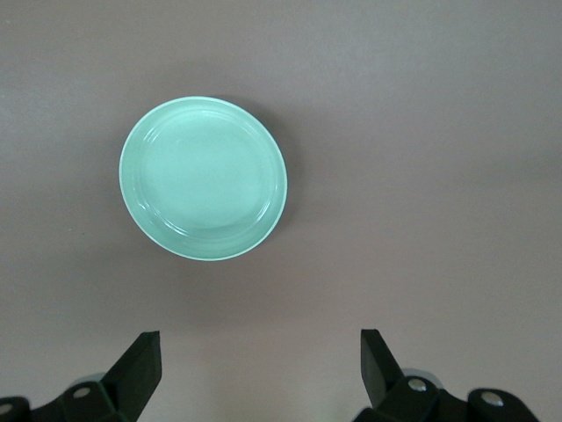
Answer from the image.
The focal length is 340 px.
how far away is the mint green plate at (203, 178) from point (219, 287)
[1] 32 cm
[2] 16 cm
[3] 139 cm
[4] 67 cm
[2] 16 cm

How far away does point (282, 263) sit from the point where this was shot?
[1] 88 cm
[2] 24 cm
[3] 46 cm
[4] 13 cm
[3] 46 cm

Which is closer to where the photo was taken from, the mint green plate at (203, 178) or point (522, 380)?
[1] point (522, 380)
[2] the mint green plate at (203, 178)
[2] the mint green plate at (203, 178)

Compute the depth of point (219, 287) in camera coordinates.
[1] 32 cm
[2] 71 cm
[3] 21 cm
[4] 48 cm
[4] 48 cm

